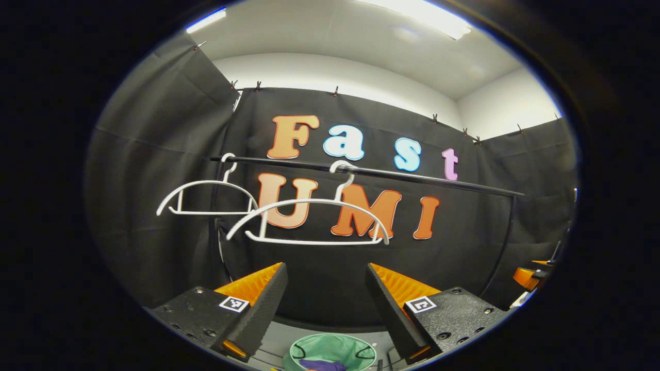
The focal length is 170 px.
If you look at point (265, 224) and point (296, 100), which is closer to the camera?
point (265, 224)

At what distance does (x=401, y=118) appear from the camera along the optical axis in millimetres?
959

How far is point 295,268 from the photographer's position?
0.815m

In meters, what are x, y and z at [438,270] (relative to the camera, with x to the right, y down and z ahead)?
(0.713, 0.628, 0.783)

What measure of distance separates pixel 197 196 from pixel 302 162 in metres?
0.643

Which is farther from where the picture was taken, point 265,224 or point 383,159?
point 383,159

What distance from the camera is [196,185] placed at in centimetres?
61.2

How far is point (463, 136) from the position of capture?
2.879 ft

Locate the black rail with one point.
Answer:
[371,171]

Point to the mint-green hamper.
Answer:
(332,350)

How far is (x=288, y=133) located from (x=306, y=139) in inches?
4.76

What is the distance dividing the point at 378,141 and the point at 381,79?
107.1cm

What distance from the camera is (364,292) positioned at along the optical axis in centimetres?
82.5

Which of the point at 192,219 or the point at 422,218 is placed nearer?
the point at 192,219

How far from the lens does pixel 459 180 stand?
831mm

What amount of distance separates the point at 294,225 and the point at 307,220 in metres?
0.074

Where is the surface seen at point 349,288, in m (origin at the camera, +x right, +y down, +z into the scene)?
(0.118, 0.697, 0.815)

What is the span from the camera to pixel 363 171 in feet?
1.112

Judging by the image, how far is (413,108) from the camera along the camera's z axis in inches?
40.68
